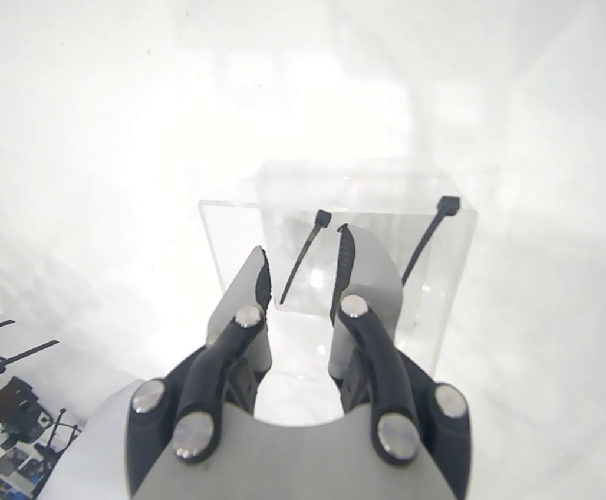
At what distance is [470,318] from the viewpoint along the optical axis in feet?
0.42

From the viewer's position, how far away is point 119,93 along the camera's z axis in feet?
0.44

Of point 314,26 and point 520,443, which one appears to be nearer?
point 314,26

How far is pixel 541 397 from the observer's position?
0.449 ft

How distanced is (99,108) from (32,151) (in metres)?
0.08

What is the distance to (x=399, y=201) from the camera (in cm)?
11.6

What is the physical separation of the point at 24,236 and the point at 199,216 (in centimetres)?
19.6

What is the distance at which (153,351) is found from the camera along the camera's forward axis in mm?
257

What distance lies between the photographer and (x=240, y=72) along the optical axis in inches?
4.39

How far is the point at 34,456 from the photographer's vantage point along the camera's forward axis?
10.010 feet

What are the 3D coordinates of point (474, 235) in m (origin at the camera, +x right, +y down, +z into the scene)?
(0.074, -0.006, 0.112)

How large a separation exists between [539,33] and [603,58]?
0.065ft

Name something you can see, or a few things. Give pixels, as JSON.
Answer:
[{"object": "clear plastic stand", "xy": [454, 287]}]

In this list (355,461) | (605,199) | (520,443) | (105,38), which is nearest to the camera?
(355,461)

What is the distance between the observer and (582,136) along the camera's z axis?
0.286 ft

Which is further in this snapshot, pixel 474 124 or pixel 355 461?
pixel 474 124

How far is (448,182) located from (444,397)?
8.0 cm

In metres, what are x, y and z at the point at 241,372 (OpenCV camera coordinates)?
(-0.016, 0.034, 0.072)
